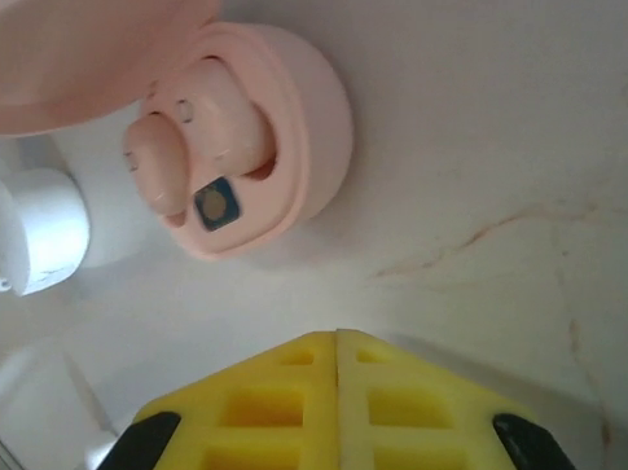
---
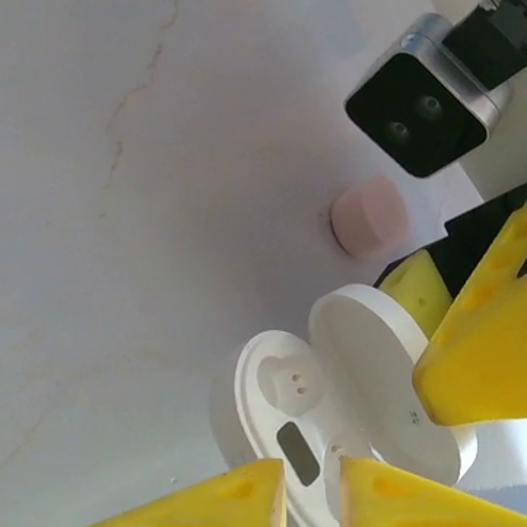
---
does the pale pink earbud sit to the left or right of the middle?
Right.
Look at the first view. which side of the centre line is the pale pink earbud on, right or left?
Left.
